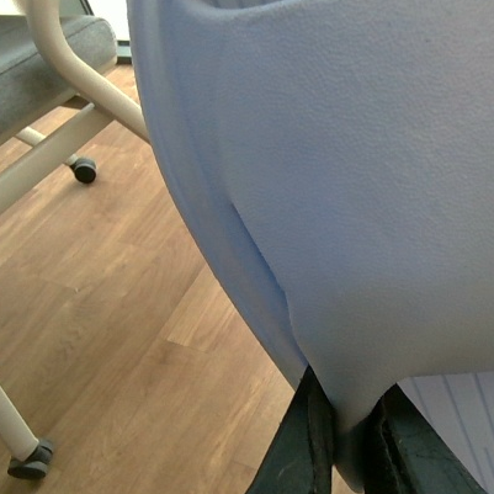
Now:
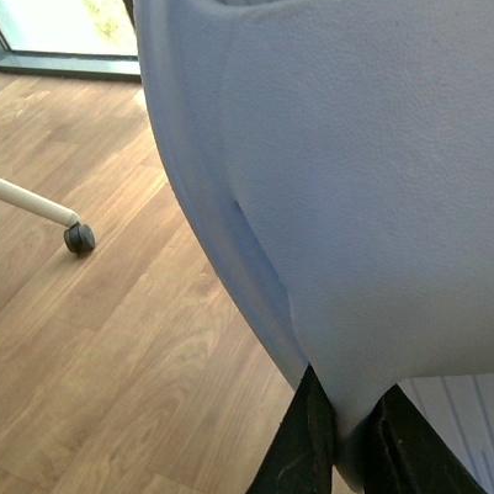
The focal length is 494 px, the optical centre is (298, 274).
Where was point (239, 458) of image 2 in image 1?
[239, 458]
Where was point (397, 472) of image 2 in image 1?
on the gripper
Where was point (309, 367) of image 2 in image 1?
on the gripper
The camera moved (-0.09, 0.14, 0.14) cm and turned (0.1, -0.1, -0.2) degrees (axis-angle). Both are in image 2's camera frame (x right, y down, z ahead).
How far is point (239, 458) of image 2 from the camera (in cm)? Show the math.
In image 1: (239, 458)
Lens distortion: small
Without the rotation = (239, 458) rotated by (-0.1, 0.1, 0.2) degrees = (239, 459)
Parallax in y = 459 − 458 = 1 px, too small to triangulate
Depth ≈ 63.6 cm
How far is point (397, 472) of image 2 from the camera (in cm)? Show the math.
In image 1: it moves with the camera, so can't triangulate
Depth ≈ 6.8 cm
